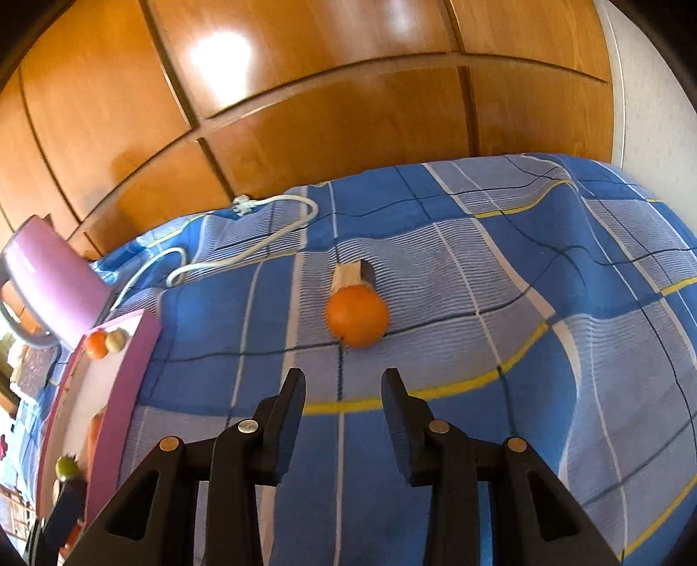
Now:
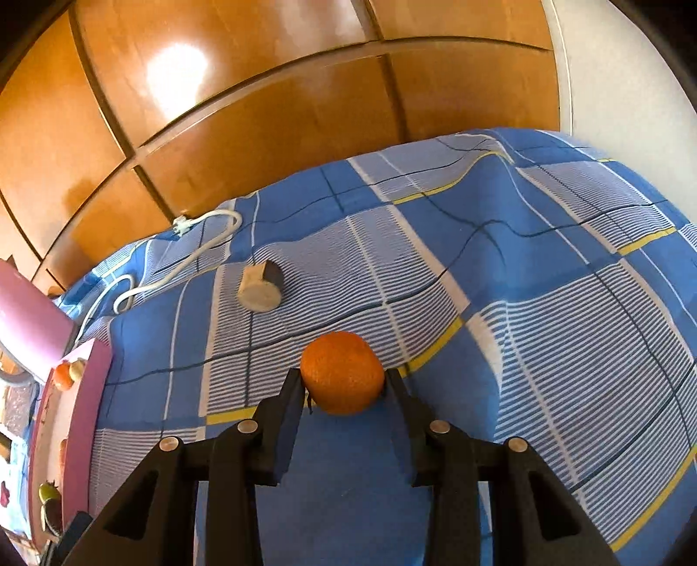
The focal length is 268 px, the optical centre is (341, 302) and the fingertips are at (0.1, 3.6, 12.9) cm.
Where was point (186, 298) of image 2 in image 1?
[260, 281]
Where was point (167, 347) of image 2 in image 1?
[237, 329]
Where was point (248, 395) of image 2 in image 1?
[342, 390]
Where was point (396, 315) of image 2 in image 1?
[488, 324]
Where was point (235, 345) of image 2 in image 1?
[322, 336]
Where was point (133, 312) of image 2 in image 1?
[190, 288]
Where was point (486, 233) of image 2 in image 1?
[568, 257]
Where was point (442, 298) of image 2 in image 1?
[528, 311]
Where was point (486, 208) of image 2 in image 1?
[568, 235]
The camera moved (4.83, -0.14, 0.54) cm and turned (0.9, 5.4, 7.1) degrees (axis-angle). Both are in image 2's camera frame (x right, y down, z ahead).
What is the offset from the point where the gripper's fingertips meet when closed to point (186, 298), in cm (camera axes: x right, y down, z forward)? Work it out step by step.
Match in image 1: (260, 281)
Lens distortion: too large to triangulate
Depth by eye ~ 22.6 cm
Right of the camera ~ -14.9 cm
Down from the camera ~ -0.4 cm
From the fingertips = (right, down, depth) - fingertips = (-14.9, -0.4, 22.6) - (0.1, 3.6, 12.9) = (-15.0, -4.0, 9.7) cm
Would closing now pinch that exact spot? no
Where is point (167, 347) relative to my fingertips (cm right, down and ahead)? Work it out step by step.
Match in image 1: (237, 329)
Lens distortion: too large to triangulate
Depth by eye ~ 19.5 cm
Right of the camera ~ -15.2 cm
Down from the camera ~ 3.9 cm
From the fingertips = (right, down, depth) - fingertips = (-15.2, 3.9, 19.5) - (0.1, 3.6, 12.9) = (-15.3, 0.3, 6.6) cm
Would closing now pinch that exact spot? no
